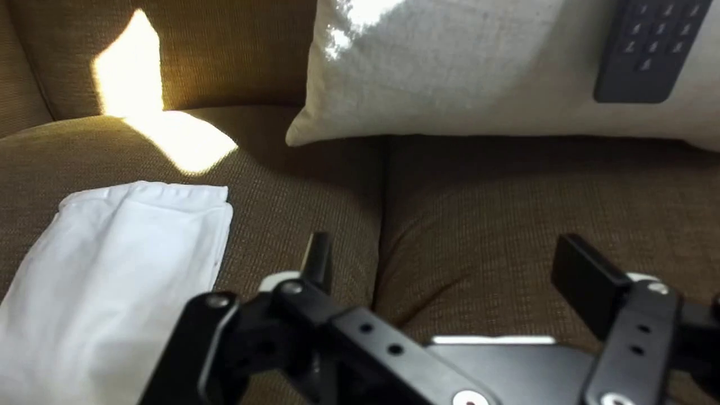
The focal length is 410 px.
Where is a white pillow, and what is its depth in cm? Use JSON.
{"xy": [477, 67], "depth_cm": 26.9}
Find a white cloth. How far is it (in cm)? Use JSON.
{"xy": [120, 280], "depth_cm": 32.6}
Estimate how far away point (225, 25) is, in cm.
53.8
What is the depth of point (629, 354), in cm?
8.3
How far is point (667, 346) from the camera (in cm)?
8.6
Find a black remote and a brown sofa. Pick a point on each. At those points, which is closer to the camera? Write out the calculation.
Black remote: pixel (647, 53), depth ≈ 23.1 cm
Brown sofa: pixel (477, 208), depth ≈ 40.2 cm
Comparison: 23.1 < 40.2
Closer: black remote
